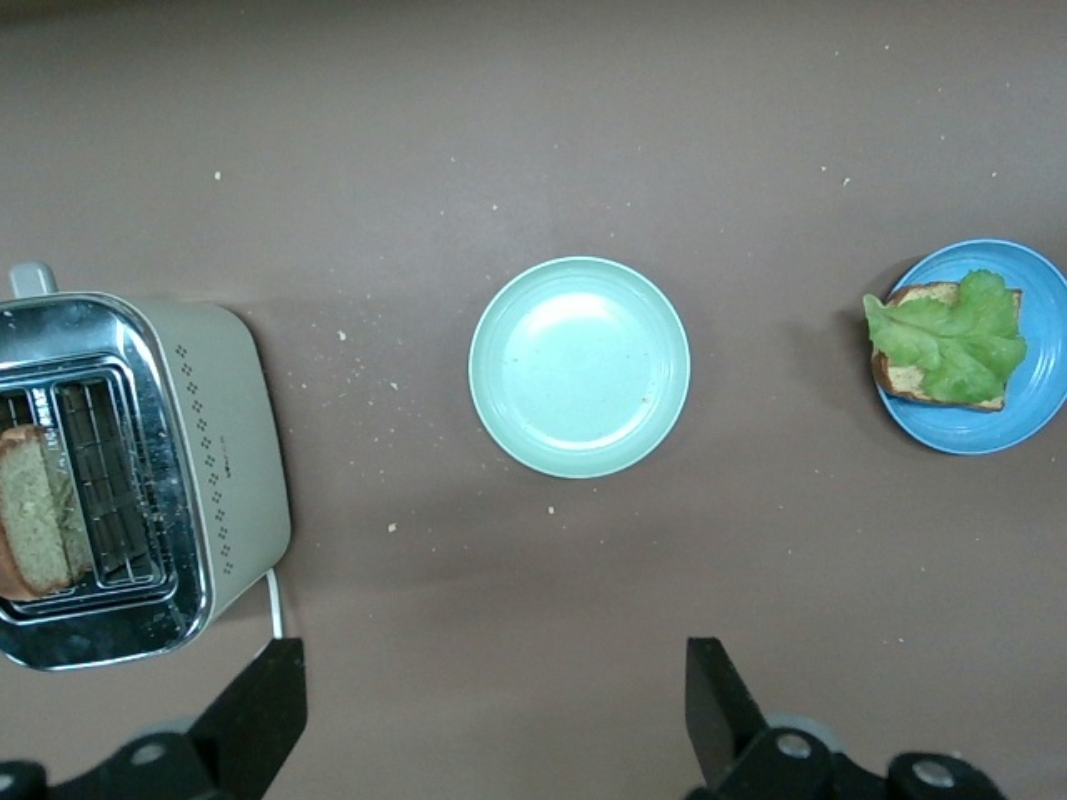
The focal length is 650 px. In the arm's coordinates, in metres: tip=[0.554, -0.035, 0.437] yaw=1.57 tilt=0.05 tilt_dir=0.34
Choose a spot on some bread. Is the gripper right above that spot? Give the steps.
Bread: pixel (45, 557)
Spot straight below the gripper: (520, 411)
Offset right in the picture ≈ -0.294 m
Offset up in the picture ≈ -0.057 m
Picture right, in the arm's axes = (cos(yaw), sin(yaw)) = (cos(1.57), sin(1.57)) = (0.001, 1.000)
Picture up, in the arm's axes = (-sin(yaw), cos(yaw)) = (-1.000, 0.001)
Move = offset right · picture right + offset up · picture up = -0.294 · (0.001, 1.000) + (-0.057) · (-1.000, 0.001) = (0.057, -0.294) m
New position = tip + move = (0.554, -0.035) + (0.057, -0.294) = (0.611, -0.329) m
Distance to move = √(0.057² + (-0.294)²) = 0.299 m
Lined up (within 0.02 m)? 0.299 ≥ 0.02, so no
